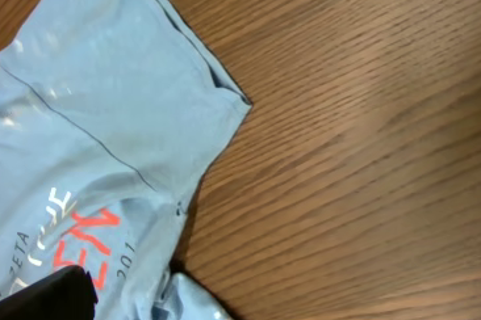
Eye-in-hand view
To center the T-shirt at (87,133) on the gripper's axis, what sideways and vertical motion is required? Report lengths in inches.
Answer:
7.0 in to the left, 3.2 in down.
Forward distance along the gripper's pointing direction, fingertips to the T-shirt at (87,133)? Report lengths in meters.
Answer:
Approximately 0.262 m.
